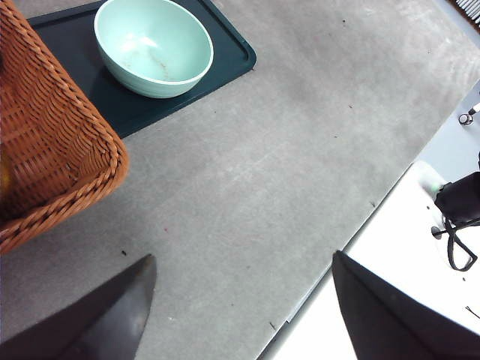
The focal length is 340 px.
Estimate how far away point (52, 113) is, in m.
0.299
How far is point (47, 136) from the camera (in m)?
0.312
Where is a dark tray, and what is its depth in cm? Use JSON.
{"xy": [65, 30], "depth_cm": 38.0}
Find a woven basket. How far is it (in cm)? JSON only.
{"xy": [69, 157], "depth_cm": 30.8}
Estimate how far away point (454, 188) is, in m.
0.485
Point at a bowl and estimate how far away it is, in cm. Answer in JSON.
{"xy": [155, 48], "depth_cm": 41.4}
